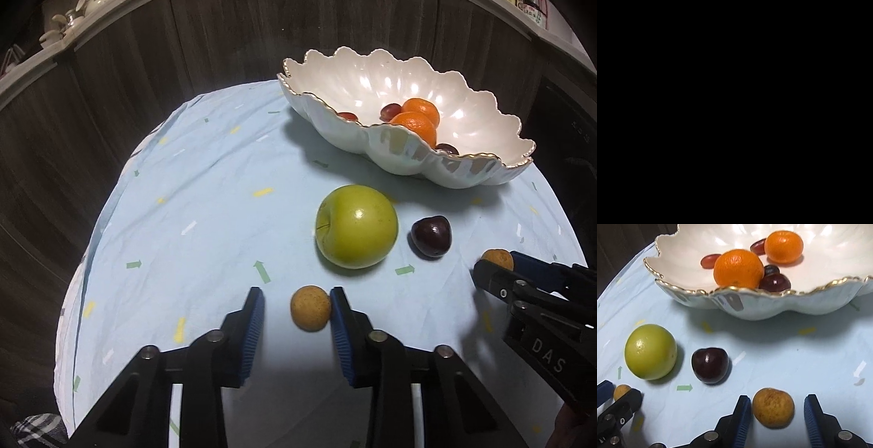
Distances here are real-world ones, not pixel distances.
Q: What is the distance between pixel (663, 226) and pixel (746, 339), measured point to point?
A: 594 mm
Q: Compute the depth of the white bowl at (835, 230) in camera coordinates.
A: 215 mm
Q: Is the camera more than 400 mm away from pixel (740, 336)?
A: No
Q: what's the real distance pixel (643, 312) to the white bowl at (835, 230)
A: 288 mm
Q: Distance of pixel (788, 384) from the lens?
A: 130 mm
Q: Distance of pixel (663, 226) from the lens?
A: 535 mm
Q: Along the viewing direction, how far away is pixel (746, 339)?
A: 164 mm
